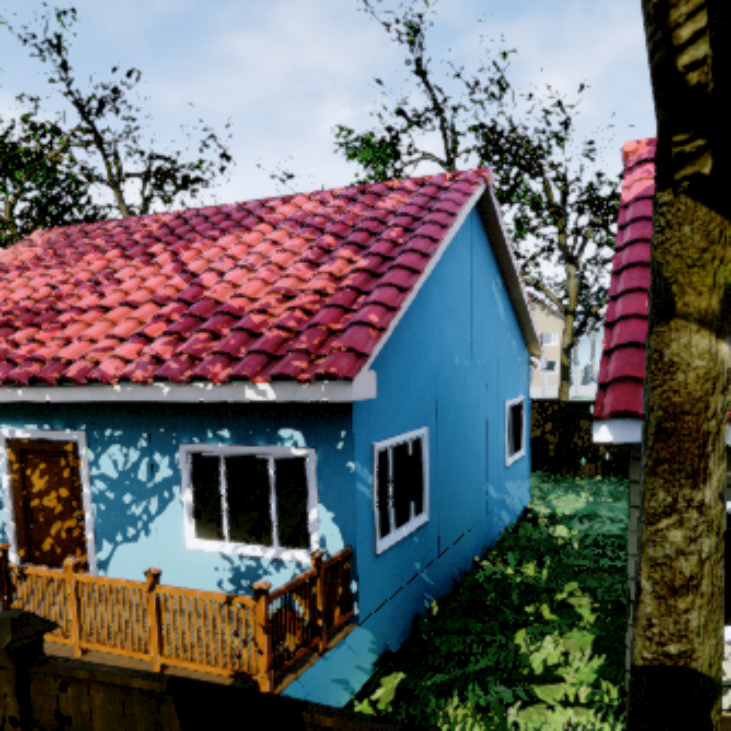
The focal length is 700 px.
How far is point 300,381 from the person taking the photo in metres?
7.57

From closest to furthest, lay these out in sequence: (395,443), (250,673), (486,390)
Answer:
1. (250,673)
2. (395,443)
3. (486,390)

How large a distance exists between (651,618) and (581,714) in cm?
456

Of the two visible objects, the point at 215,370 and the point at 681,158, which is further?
the point at 215,370

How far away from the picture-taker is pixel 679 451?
363 centimetres

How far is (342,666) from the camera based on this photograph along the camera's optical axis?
301 inches

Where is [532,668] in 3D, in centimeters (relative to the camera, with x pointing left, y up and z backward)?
(-206, -374, -826)

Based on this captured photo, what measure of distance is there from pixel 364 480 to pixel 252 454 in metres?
1.45

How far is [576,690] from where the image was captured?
7.94 m

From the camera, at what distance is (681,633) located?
3.65 m

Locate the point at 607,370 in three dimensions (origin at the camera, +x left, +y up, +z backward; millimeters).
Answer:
(-2389, -81, -6992)

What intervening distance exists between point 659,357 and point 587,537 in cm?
1209

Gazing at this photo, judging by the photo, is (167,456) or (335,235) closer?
(167,456)

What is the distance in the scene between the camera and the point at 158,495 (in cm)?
925

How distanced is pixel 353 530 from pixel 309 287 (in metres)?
3.28

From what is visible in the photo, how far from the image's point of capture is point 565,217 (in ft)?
95.1

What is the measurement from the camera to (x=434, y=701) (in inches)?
299

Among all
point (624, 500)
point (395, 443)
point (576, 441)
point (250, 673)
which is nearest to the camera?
point (250, 673)

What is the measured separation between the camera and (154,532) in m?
9.31

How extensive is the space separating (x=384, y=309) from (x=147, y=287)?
4.47m

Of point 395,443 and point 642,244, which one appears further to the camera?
point 395,443

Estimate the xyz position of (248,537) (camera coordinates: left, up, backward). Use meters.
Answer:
(1.50, -2.21, -8.71)

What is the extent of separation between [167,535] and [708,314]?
759 centimetres
